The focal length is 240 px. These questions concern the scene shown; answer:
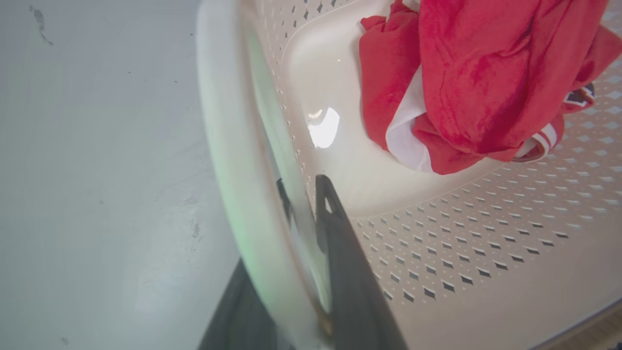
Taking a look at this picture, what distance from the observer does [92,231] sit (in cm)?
24.0

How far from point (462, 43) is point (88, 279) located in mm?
415

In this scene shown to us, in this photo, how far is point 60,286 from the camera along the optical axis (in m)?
0.235

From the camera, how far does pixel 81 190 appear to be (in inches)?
9.13

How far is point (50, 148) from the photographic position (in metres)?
0.218

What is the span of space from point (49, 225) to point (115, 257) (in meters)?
0.077

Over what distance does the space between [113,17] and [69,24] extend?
4.0 cm

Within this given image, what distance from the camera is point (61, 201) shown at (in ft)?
0.758

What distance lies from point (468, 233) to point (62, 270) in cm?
41.0

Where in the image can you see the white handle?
(228, 146)

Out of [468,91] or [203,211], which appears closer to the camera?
[468,91]

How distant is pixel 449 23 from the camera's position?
168mm

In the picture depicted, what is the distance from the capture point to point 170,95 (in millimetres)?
227

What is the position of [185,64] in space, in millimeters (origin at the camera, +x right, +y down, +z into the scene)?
(-119, -97, 223)

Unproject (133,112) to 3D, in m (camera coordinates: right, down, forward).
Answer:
(-0.170, -0.052, 0.225)

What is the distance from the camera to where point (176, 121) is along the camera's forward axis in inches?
9.20
